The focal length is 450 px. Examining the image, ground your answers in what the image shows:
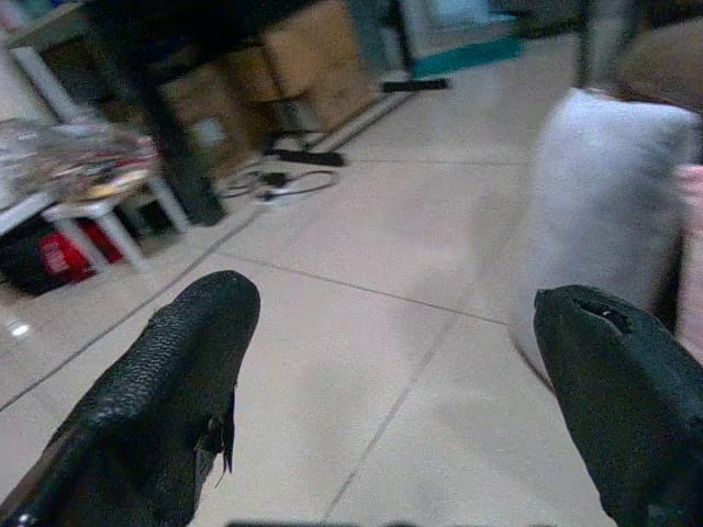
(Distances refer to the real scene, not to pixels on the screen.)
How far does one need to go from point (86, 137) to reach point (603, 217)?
1.188m

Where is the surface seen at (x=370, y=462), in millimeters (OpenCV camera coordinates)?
(20, 305, 683)

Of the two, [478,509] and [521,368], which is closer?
[478,509]

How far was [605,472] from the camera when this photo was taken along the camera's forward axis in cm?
7.8

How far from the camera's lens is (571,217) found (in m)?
0.562

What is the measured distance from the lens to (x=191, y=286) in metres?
0.091

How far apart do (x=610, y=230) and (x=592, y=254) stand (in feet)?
0.124

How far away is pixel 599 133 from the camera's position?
0.526 metres

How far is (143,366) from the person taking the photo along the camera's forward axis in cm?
6.4

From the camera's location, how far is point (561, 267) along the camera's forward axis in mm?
589

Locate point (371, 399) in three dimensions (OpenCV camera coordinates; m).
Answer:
(0.025, 0.234, 0.770)

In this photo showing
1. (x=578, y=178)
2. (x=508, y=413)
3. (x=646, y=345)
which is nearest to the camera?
(x=646, y=345)

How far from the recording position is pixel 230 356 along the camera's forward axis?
8.3 cm

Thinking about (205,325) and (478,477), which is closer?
(205,325)

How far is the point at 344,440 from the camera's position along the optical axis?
72.5cm

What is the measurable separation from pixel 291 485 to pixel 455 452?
0.834ft

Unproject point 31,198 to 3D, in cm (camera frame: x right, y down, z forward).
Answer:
(-99.1, -19.4, 136.0)

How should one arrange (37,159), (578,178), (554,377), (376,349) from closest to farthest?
(554,377)
(578,178)
(376,349)
(37,159)

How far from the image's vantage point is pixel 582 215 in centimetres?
54.7

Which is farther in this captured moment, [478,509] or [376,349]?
[376,349]

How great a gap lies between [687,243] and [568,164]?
0.158m

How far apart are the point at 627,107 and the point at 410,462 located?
1.801ft

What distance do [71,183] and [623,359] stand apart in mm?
1380
